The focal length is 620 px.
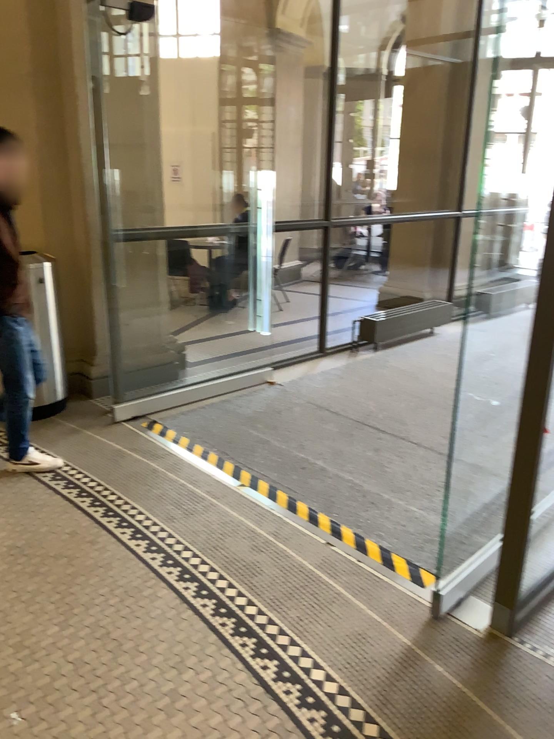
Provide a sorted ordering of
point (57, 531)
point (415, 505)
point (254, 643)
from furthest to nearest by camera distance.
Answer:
point (415, 505)
point (57, 531)
point (254, 643)

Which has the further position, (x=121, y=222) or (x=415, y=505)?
(x=121, y=222)

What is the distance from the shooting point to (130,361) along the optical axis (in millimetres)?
4590

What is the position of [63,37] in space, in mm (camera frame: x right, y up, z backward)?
(-1315, 2019, -3770)

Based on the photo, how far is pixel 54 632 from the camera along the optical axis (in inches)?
83.6

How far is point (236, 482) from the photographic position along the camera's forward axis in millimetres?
3174

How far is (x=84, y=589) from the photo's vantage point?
7.70 feet

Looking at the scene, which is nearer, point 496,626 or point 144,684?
point 144,684

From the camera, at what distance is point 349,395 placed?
445cm

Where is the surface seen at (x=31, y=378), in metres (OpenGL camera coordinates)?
(-1.26, -0.06, -3.15)

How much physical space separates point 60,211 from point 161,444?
1783mm

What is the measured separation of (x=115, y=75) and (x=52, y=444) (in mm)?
2362

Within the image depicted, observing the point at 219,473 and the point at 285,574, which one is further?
the point at 219,473

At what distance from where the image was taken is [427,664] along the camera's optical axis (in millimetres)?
2021

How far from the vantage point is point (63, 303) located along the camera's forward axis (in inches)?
170

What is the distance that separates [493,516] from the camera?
2859 mm

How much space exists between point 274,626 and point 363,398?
241 centimetres

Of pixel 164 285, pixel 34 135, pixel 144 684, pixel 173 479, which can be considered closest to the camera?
pixel 144 684

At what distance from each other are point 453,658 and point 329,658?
41 centimetres

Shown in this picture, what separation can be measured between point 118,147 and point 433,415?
2.75m

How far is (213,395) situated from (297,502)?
5.41ft

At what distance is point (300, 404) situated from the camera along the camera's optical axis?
4.28 m

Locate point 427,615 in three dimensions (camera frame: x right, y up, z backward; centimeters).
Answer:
(54, -90, -223)
